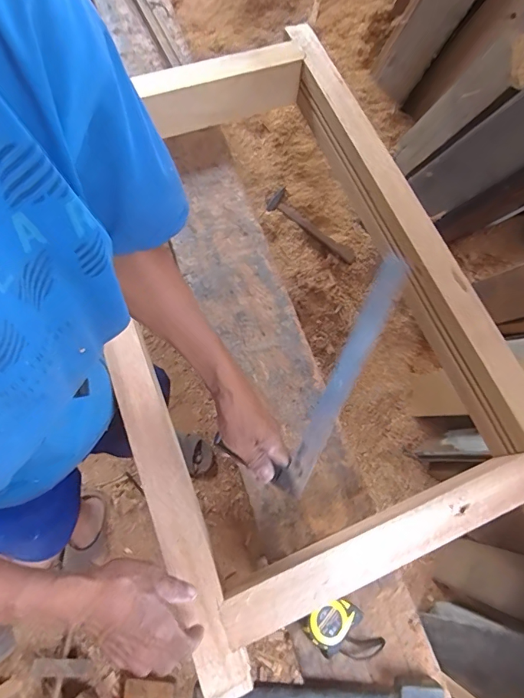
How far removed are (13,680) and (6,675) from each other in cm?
2.1

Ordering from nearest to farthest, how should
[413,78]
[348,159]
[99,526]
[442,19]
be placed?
[348,159], [442,19], [413,78], [99,526]

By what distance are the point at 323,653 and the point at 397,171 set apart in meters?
0.76

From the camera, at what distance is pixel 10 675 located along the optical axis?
104.3 cm

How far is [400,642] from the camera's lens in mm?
596

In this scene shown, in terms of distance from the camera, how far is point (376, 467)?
1120 mm

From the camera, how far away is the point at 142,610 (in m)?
0.42

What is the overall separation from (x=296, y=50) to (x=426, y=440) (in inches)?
36.70

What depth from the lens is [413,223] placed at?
71.4cm

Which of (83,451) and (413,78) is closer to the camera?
(83,451)

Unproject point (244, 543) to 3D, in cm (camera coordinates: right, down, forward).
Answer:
(-4.8, 52.2, 113.8)

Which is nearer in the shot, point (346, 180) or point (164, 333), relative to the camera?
point (164, 333)

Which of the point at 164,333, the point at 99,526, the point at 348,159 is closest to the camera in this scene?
the point at 164,333

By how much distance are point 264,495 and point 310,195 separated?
825 millimetres

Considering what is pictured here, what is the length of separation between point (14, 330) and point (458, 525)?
0.56 m

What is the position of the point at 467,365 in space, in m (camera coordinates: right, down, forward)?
(0.332, 0.027, 0.684)

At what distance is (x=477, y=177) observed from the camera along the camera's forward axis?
2.852 ft

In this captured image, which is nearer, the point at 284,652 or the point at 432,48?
the point at 432,48

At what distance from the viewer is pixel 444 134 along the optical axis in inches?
37.47

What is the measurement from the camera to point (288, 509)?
0.65 metres

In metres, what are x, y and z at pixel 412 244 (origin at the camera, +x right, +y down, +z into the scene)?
(0.252, -0.175, 0.709)

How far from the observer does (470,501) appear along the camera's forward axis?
0.57 meters

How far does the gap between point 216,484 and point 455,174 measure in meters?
0.99
